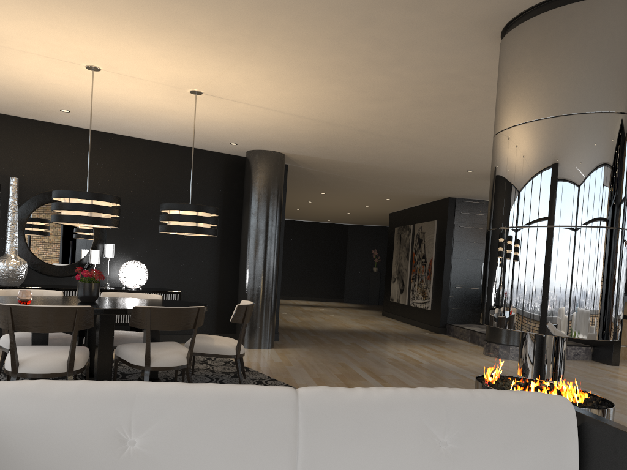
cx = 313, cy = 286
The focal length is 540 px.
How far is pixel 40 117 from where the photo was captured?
6.35 metres

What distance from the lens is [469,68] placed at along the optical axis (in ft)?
13.3

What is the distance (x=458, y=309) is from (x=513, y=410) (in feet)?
30.6

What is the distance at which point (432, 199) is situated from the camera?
1128 cm

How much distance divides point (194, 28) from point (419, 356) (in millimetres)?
5443

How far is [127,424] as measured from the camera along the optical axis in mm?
1563

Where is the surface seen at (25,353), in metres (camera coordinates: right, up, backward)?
(-2.09, -0.48, -3.92)

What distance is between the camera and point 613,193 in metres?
2.81

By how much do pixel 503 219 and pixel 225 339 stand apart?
2937 millimetres

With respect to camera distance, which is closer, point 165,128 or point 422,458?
point 422,458

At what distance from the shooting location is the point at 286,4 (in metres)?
3.22

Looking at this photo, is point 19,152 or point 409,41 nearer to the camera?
point 409,41

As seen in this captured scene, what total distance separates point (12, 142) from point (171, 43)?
11.4ft

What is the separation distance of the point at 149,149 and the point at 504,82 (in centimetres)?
517

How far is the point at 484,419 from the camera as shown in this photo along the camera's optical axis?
1.76 m

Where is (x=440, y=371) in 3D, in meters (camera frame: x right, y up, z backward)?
(1.57, -1.04, -6.66)

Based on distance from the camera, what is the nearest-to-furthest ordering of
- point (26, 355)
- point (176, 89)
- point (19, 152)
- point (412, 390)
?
point (412, 390) < point (26, 355) < point (176, 89) < point (19, 152)

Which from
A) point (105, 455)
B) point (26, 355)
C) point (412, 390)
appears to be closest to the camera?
point (105, 455)

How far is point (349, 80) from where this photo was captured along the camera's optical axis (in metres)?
4.45

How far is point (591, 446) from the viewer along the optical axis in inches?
69.8

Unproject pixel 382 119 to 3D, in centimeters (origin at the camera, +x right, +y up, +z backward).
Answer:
(71, 171, -554)

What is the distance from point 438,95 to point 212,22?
6.86 feet

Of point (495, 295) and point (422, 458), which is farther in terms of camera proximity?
point (495, 295)
